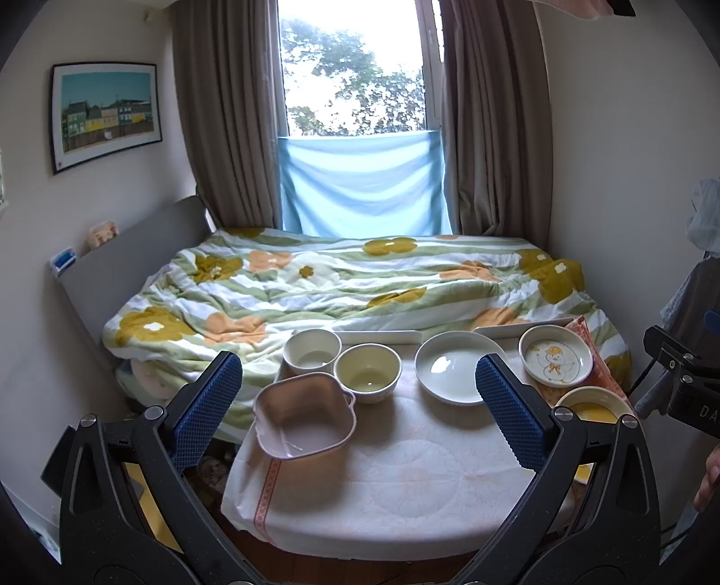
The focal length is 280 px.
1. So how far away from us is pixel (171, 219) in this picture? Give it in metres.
roughly 1.220 metres
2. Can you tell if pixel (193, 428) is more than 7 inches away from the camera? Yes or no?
no
